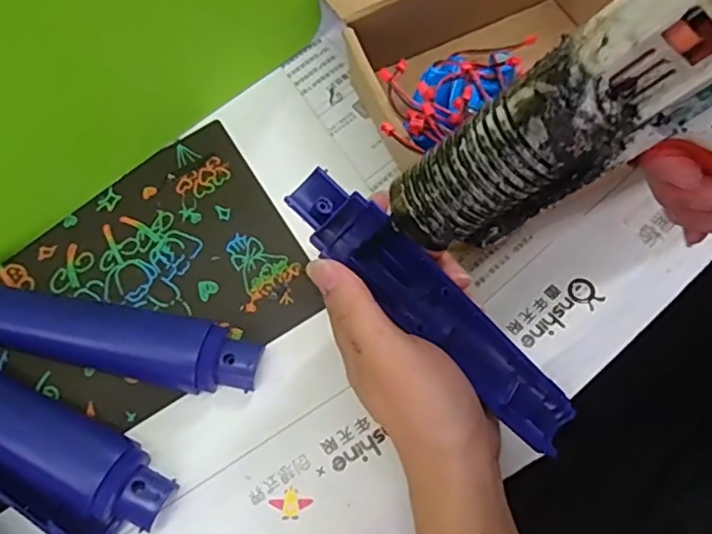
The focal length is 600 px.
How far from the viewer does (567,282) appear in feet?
1.099

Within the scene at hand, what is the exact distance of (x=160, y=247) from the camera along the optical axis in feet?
1.156

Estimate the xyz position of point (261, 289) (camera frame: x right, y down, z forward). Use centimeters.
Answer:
(-5.4, 1.3, 34.2)

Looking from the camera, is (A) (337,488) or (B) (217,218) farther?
(B) (217,218)

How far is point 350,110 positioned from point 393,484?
0.223 metres

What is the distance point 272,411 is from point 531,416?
0.429 feet

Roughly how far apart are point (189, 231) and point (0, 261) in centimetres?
11.1

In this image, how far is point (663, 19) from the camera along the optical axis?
6.87 inches

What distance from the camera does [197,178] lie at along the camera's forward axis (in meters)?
0.367

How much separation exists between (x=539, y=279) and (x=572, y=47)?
16.5 cm

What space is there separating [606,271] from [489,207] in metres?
0.137

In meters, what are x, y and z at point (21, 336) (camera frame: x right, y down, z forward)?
(-0.180, 0.037, 0.323)

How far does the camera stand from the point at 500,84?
0.319 m

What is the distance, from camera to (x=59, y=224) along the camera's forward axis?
358mm

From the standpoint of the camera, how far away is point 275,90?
1.260 ft

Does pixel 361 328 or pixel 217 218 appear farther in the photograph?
pixel 217 218

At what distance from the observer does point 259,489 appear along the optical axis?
305 mm

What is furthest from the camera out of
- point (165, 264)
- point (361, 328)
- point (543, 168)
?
point (165, 264)

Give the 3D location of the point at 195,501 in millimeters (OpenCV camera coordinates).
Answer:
(-80, 116, 304)

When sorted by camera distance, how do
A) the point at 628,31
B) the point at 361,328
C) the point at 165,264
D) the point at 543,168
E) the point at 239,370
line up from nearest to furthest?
the point at 628,31
the point at 543,168
the point at 361,328
the point at 239,370
the point at 165,264

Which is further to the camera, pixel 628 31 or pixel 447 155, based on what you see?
pixel 447 155

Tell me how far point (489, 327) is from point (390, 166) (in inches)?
4.88

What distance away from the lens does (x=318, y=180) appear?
0.921 ft
